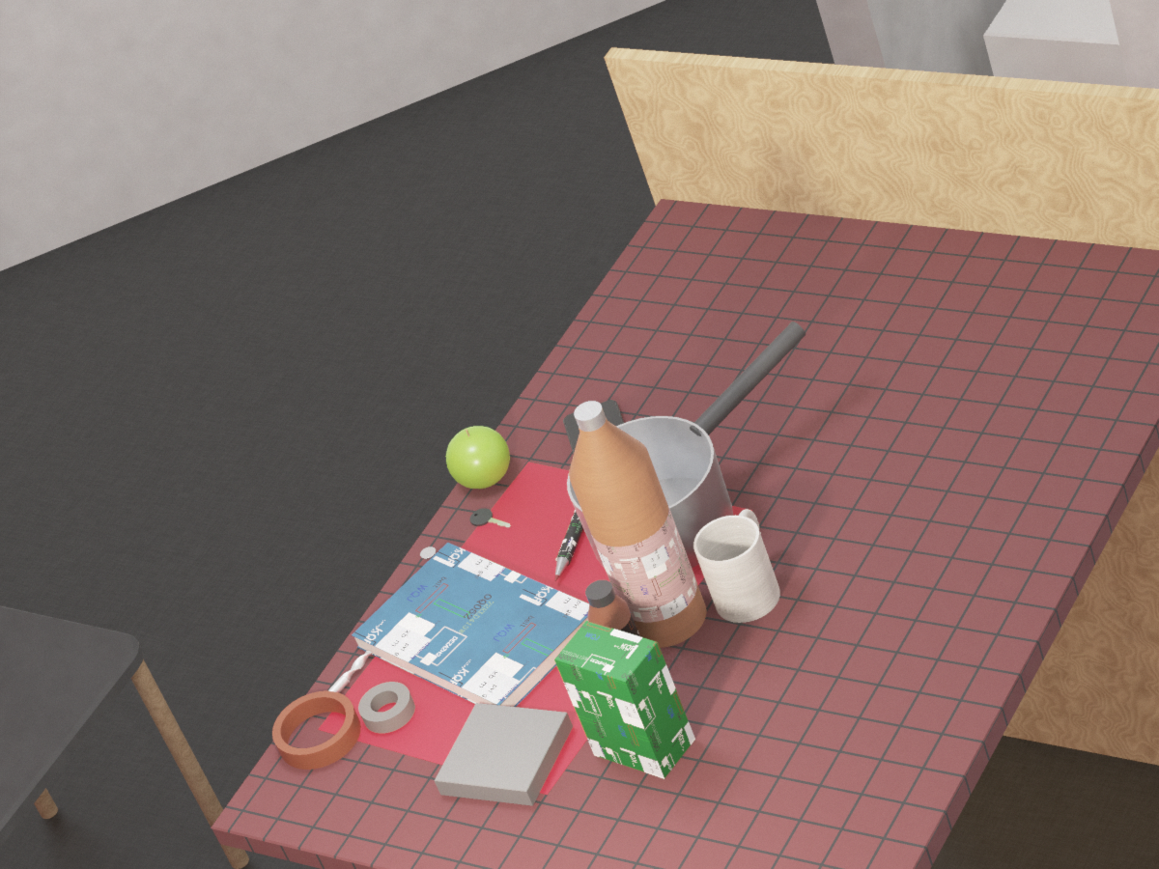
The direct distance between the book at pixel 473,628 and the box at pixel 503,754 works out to 0.21 m.
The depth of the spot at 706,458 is 3.75 m.
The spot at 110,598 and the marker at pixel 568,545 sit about 1.89 m from each other.
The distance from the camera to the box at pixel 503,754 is 3.52 m.
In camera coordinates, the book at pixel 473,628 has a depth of 3.69 m.
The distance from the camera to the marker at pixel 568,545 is 3.76 m.
